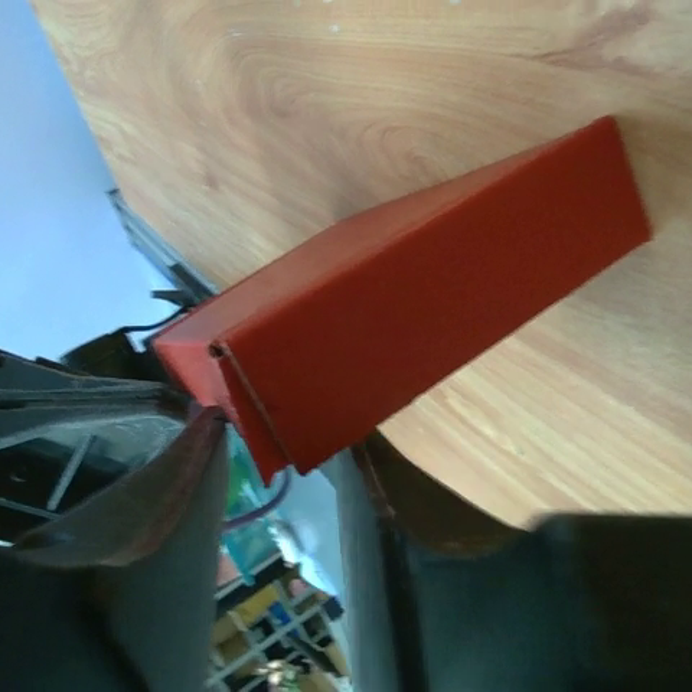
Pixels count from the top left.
Prompt: hmm, the narrow red box seen at x=327, y=339... left of my hand or right? Tell me briefly.
Response: The narrow red box seen at x=327, y=339 is positioned to the gripper's right.

